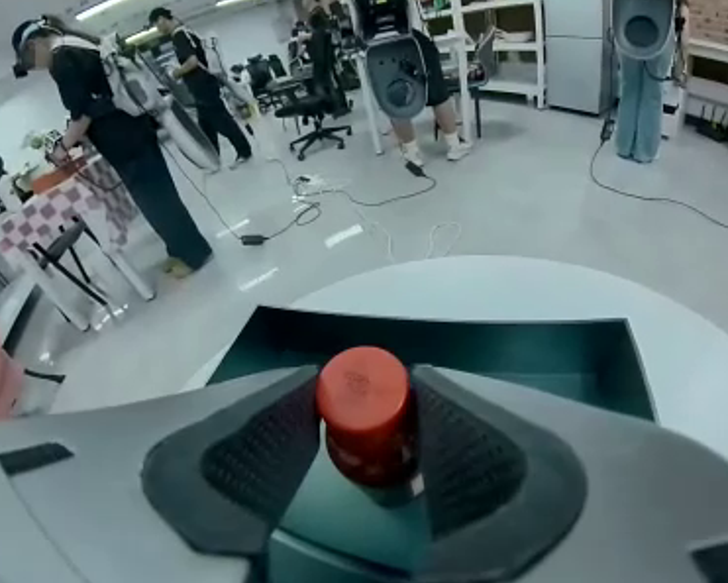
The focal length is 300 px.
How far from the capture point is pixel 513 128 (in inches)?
76.12

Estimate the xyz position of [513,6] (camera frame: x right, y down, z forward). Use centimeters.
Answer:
(160.8, -283.7, 195.3)

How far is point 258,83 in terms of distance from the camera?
180.58 inches

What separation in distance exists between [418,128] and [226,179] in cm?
188.5

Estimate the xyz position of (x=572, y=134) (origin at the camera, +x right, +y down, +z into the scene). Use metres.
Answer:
(1.550, -1.065, 1.688)

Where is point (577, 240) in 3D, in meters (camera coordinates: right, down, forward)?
(0.893, -0.171, 1.070)

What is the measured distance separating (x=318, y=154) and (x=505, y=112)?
1.773m

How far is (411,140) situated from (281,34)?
4822 millimetres

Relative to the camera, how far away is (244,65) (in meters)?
4.319

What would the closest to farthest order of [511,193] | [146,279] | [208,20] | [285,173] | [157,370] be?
1. [157,370]
2. [511,193]
3. [146,279]
4. [285,173]
5. [208,20]

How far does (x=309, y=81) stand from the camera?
7.237 ft

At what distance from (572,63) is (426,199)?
6.108 ft

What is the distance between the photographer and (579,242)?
3.494 feet

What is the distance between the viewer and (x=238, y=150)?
8.849ft

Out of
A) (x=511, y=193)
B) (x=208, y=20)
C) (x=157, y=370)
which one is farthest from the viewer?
(x=208, y=20)

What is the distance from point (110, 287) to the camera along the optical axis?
66.92 inches

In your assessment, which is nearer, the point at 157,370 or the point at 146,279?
the point at 157,370

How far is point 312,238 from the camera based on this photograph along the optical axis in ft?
5.026

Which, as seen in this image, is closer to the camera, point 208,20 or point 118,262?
point 118,262

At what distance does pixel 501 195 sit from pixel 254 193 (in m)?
1.767

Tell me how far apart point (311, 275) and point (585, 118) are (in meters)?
2.496

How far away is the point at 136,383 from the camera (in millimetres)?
1113

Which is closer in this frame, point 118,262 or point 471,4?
point 118,262
